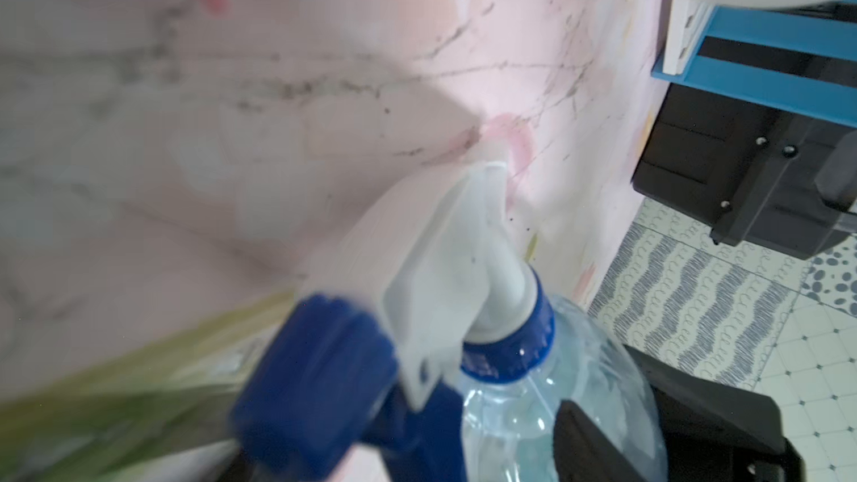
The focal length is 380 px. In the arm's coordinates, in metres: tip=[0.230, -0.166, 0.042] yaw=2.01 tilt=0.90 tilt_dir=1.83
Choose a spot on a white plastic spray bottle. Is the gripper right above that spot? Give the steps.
White plastic spray bottle: pixel (485, 341)
Going straight down, the gripper lands at: (351, 357)
Error right in the image ≈ 0.015 m
Error up in the image ≈ 0.018 m
Image right, in the arm's axes = (cos(yaw), sin(yaw)) = (cos(2.01), sin(2.01)) = (-0.425, 0.905)
Image up, in the arm's axes = (-sin(yaw), cos(yaw)) = (-0.905, -0.425)
Move = error right · image right + error up · image up = 0.015 · (-0.425, 0.905) + 0.018 · (-0.905, -0.425) = (-0.023, 0.006) m
Goal = tip + move = (0.230, -0.166) + (-0.023, 0.006) = (0.207, -0.160) m
Distance to move = √((-0.023)² + 0.006²) = 0.024 m
Lined up (within 0.02 m)? 0.024 ≥ 0.02, so no
